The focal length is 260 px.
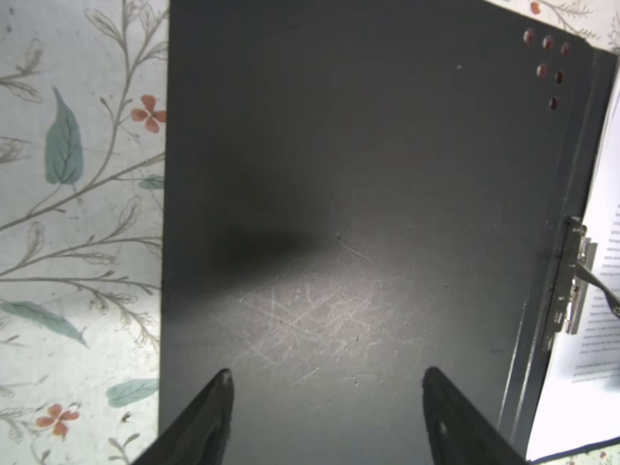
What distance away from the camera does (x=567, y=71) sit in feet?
0.524

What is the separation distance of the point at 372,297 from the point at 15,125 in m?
0.176

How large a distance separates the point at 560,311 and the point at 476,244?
105mm

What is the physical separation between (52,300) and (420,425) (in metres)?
0.222

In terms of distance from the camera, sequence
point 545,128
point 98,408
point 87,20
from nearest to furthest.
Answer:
point 87,20 → point 98,408 → point 545,128

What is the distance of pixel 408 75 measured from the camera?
13.8 centimetres

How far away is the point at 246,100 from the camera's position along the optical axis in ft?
0.408

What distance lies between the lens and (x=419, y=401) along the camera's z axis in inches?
6.92

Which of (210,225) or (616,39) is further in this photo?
(616,39)

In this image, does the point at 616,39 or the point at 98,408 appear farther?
the point at 616,39

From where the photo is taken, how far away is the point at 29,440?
0.430ft

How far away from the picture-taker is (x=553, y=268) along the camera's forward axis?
18.4 centimetres

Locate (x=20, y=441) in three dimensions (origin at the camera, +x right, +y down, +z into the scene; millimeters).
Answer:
(-133, 90, 131)

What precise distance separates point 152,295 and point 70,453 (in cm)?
8.3

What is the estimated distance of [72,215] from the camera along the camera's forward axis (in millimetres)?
120

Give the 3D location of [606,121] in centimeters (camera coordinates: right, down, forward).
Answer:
(21.2, -7.4, 17.3)

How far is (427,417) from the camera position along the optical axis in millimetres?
88

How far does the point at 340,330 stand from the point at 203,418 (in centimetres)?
9.3

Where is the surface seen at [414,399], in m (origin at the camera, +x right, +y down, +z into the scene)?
(0.071, 0.106, 0.174)

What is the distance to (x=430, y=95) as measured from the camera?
5.61 inches

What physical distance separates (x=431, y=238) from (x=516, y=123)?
8.7cm

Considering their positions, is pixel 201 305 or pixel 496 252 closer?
pixel 201 305

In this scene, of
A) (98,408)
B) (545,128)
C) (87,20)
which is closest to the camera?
(87,20)
